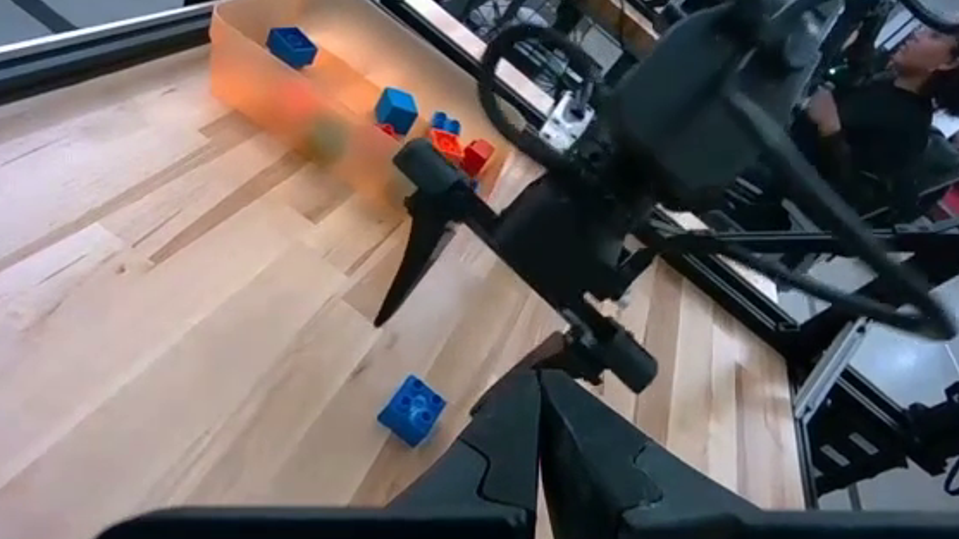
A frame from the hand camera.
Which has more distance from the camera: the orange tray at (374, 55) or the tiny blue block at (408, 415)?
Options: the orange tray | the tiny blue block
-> the orange tray
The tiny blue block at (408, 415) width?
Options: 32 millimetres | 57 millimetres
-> 32 millimetres
